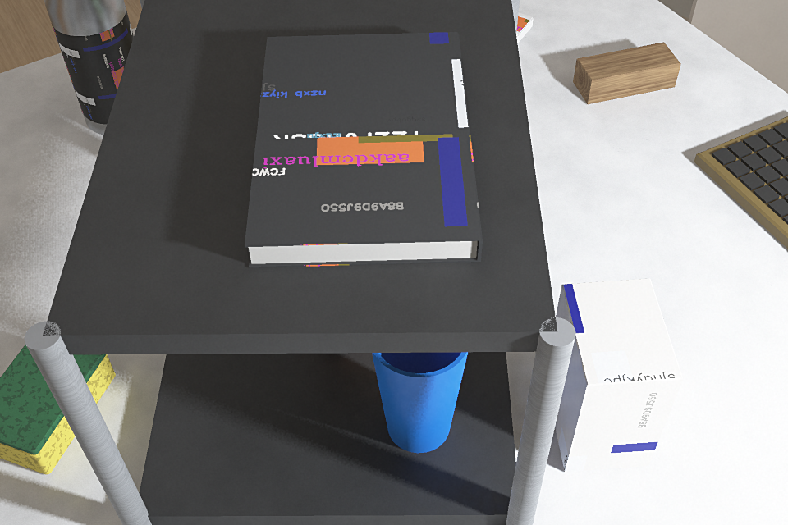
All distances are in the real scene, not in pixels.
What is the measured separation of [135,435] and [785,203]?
1.942 ft

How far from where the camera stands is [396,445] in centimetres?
68.1

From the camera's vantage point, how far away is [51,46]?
256.4 centimetres

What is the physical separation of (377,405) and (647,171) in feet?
1.211

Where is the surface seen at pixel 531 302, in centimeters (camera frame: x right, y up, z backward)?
(7.3, -2.1, -49.6)

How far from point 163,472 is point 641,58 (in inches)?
24.34

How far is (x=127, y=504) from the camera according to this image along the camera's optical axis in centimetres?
61.6

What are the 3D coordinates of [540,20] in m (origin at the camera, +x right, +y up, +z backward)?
(0.165, 0.272, -1.049)

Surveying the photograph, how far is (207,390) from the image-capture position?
714 mm

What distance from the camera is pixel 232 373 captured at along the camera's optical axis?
72.4cm

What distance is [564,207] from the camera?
33.85 inches

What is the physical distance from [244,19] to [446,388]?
11.74 inches

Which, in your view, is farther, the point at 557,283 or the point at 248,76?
the point at 557,283

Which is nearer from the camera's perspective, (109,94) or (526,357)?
(526,357)

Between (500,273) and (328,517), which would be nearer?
(500,273)

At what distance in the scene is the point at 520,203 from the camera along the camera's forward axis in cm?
54.4

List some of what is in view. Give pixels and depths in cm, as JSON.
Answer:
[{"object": "sponge", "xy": [38, 413], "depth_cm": 68.1}, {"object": "block", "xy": [625, 73], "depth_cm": 93.6}]

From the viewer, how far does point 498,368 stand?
72.3cm
